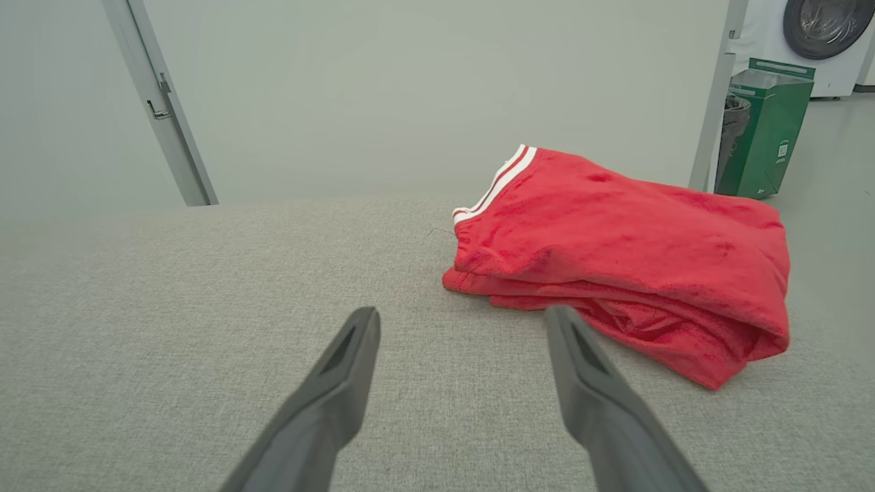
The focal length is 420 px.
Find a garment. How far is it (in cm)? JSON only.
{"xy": [627, 243], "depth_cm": 23.9}
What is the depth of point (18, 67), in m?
0.678
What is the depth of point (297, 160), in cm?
76.9
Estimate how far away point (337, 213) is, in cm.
41.9
